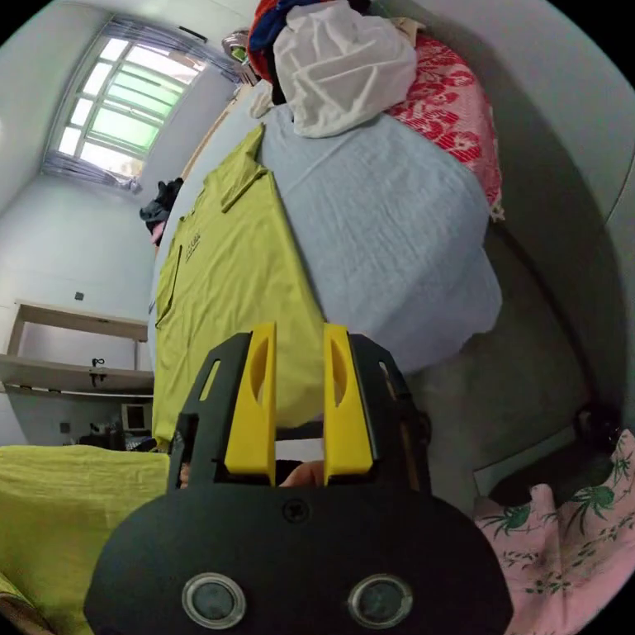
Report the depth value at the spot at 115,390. about 70.2 in
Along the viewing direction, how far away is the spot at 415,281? about 9.5 in
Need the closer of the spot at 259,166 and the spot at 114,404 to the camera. the spot at 259,166
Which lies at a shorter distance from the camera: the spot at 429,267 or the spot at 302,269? the spot at 429,267
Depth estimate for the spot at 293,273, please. about 13.7 in
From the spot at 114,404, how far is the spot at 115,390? about 12.2 in
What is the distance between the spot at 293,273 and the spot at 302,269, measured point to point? about 0.6 in
